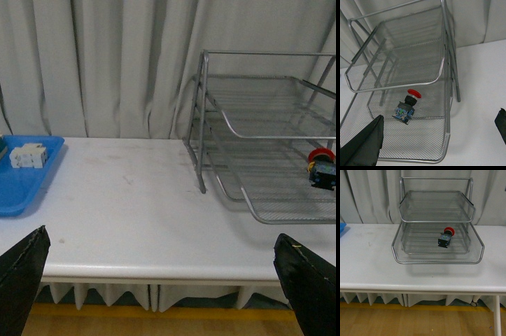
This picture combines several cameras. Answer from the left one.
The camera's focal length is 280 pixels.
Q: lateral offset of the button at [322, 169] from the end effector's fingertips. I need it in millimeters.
288 millimeters right
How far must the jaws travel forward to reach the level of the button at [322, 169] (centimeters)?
approximately 29.8 centimeters
